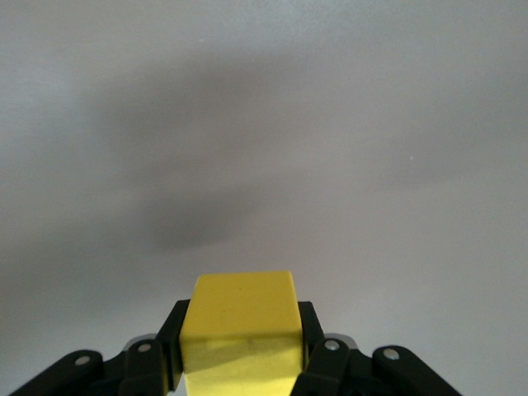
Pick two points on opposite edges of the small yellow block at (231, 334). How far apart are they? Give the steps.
Physical span ≈ 4.8 cm
Endpoints: (179, 337), (302, 332)
Apparent span = √((302 − 179)² + (337 − 332)²) = 123 px
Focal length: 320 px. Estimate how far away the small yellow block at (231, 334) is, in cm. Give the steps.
Distance = focal length × physical span ÷ apparent span = 320 × 4.8 ÷ 123 = 12.5 cm
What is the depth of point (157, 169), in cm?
31.9
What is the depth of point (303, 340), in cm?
12.6
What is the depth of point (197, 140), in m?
0.307
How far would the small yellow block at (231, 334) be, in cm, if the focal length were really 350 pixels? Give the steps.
Distance = focal length × physical span ÷ apparent span = 350 × 4.8 ÷ 123 = 13.7 cm
